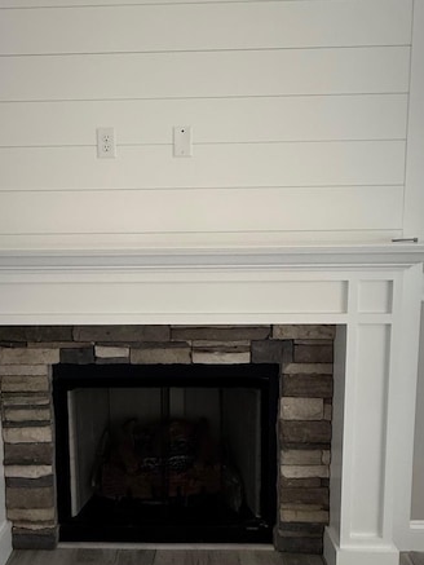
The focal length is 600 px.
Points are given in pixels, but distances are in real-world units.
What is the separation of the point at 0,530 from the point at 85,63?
1798 mm

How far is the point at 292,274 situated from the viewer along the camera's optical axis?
2.13 metres

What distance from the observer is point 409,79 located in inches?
84.4

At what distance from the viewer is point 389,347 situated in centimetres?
220

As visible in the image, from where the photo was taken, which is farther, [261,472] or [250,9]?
[261,472]

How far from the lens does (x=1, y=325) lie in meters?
2.19

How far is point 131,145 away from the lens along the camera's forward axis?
2125 mm

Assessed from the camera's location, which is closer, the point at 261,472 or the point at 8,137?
the point at 8,137

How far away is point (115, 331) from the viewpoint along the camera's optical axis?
7.52 feet

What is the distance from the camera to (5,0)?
204 centimetres

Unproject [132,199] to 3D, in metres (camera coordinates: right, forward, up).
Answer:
(-0.29, 2.15, 0.30)

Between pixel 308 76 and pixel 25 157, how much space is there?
1.05 metres

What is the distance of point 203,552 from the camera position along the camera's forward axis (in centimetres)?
243

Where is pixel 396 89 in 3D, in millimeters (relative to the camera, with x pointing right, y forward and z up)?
(643, 2149, 680)

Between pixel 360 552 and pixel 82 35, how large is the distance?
213 cm

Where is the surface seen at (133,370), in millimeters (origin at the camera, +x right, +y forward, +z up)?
(-312, 2353, -346)

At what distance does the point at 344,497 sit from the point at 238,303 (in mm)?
829

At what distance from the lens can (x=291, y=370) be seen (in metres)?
2.35

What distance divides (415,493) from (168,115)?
175 cm

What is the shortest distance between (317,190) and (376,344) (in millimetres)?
592
